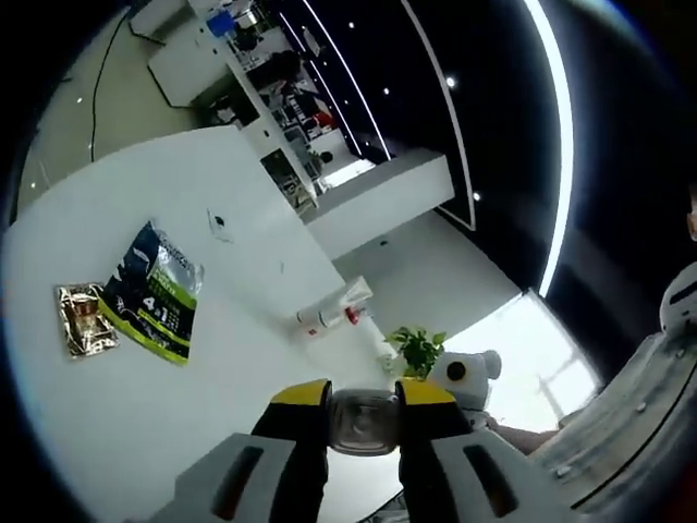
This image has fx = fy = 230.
Prompt: what depth is the spot at pixel (403, 194) at
Report lengths in feet.
Response: 9.2

Prompt: hey which is further back, the spot at pixel (333, 126) or the spot at pixel (232, 116)
Response: spot at pixel (333, 126)

Prompt: What's the depth of the spot at pixel (415, 282) in this frame (feet)?
Response: 10.5

